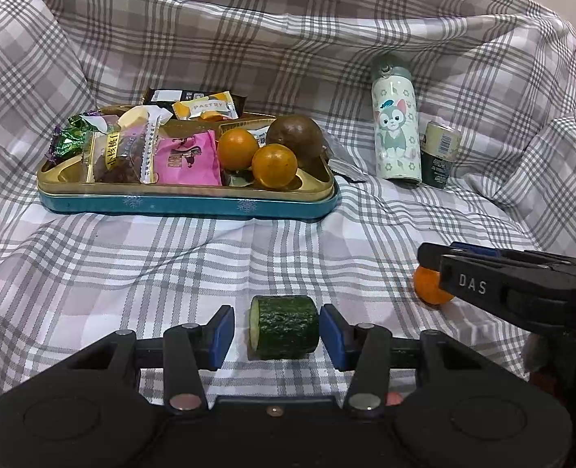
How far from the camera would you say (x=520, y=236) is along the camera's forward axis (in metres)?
0.349

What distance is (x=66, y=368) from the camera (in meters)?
0.059

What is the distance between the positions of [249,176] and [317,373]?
0.173 metres

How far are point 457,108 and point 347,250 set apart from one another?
1.097 ft

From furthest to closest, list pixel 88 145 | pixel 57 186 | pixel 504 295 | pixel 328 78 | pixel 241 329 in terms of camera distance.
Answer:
pixel 328 78
pixel 88 145
pixel 57 186
pixel 241 329
pixel 504 295

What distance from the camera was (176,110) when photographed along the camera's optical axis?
0.345 m

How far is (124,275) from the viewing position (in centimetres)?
19.5

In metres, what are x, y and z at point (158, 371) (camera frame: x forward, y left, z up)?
(0.146, 0.072, -0.077)

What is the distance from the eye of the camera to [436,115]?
419mm

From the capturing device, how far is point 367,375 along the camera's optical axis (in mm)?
71

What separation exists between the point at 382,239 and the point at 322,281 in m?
0.092

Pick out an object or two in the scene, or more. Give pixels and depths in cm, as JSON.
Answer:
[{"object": "brown round fruit", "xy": [295, 136], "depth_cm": 29.1}, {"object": "teal tin tray", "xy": [188, 208], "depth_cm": 24.9}]

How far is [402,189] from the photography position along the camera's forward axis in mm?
375

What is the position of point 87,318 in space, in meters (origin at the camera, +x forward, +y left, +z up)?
(0.160, 0.130, -0.054)

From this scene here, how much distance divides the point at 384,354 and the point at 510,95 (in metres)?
0.491

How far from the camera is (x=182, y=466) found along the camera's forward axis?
4.0 cm

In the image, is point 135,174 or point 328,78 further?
point 328,78

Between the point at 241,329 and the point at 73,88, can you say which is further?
the point at 73,88
